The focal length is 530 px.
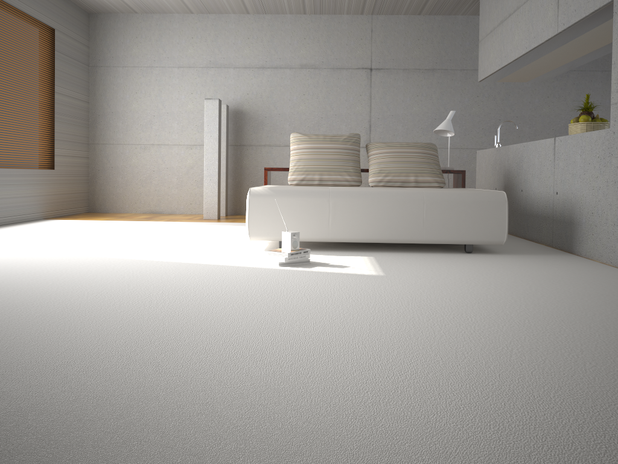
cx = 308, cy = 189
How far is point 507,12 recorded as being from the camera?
6.25 m

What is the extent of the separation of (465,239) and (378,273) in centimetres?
123

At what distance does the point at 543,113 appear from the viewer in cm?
826

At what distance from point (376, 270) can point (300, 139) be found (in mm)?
2657

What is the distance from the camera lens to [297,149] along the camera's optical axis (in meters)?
5.85

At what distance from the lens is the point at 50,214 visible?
729cm

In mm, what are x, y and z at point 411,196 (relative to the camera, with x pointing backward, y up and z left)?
(-4372, -60, -843)

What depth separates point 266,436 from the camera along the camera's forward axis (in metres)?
1.27

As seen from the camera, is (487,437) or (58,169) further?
(58,169)

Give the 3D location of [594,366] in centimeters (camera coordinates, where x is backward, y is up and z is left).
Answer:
(-179, -59, -96)

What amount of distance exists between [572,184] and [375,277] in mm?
2280

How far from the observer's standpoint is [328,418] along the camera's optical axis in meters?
1.37

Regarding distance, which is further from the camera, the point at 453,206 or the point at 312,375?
the point at 453,206

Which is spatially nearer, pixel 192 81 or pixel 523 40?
pixel 523 40

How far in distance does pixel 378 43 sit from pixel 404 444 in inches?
302

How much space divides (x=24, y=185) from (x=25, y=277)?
156 inches

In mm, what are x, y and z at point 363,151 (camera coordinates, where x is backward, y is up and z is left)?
(-8341, 592, -854)

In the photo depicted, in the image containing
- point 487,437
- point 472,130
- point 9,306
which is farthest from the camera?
point 472,130

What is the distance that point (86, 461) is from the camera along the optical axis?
1.15 meters

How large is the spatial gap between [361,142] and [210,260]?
15.9ft

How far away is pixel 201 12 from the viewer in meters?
8.28

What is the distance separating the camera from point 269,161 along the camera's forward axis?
839cm

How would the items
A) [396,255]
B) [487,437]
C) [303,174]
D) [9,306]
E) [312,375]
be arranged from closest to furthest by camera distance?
[487,437]
[312,375]
[9,306]
[396,255]
[303,174]
